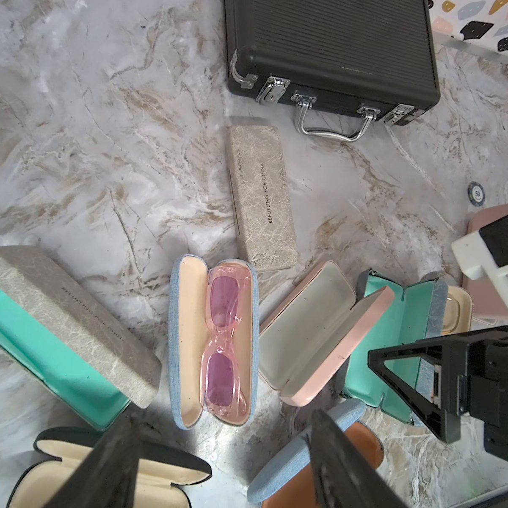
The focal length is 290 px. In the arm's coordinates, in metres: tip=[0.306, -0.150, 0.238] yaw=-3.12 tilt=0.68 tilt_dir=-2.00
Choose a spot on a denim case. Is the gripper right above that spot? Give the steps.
Denim case: at (188, 342)
Spot straight below the gripper: (155, 341)
Offset right in the image ≈ 0.033 m
Offset up in the image ≈ -0.001 m
Image right, in the arm's axes = (cos(yaw), sin(yaw)) = (cos(-3.12), sin(-3.12)) = (-1.000, -0.022)
Image up, in the arm's axes = (-sin(yaw), cos(yaw)) = (0.022, -1.000)
Move = offset right × image right + offset up × image up = 0.033 × (-1.000, -0.022) + (-0.001) × (0.022, -1.000) = (-0.033, 0.000) m
Goal = tip + move = (0.306, -0.150) + (-0.033, 0.000) = (0.273, -0.150) m
Distance to move = √((-0.033)² + 0.000²) = 0.033 m
Lined up (within 0.02 m)? 0.033 ≥ 0.02, so no
